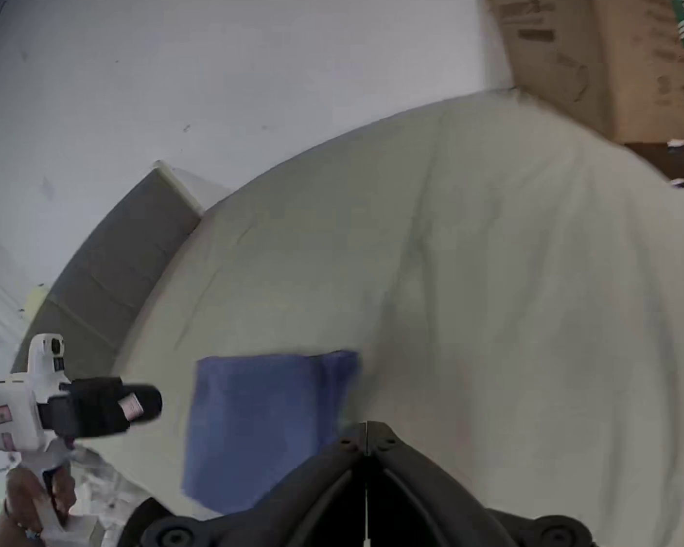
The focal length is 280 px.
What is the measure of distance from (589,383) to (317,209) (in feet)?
1.80

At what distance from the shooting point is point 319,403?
0.826 feet

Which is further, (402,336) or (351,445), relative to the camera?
(402,336)

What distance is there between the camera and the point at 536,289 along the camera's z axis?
231 millimetres

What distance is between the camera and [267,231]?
64.1 cm

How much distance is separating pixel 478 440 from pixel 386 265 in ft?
0.78

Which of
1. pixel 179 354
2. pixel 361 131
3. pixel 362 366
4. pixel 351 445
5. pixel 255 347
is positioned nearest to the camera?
pixel 351 445

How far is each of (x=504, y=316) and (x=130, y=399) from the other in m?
0.35

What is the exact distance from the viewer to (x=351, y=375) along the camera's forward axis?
0.880ft

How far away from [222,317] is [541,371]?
1.617 feet

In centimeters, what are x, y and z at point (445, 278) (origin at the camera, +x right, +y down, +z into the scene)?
(11.6, 0.4, 29.7)

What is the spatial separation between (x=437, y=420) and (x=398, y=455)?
15.4 centimetres

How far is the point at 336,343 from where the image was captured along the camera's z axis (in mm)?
310

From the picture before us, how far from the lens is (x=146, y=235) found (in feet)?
3.28

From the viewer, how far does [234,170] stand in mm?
1171

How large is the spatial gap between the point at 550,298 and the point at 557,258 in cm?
5.7

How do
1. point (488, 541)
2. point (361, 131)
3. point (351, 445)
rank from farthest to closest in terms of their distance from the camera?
point (361, 131) → point (351, 445) → point (488, 541)

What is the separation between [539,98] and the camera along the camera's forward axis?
568mm

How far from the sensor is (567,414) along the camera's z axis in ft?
0.47

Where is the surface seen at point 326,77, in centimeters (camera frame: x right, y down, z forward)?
(-6.8, -71.5, 85.3)

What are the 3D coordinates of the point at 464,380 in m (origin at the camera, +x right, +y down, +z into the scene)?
(0.106, 0.091, 0.210)

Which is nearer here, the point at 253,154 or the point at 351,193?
the point at 351,193

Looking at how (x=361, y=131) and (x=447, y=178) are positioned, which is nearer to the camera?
(x=447, y=178)
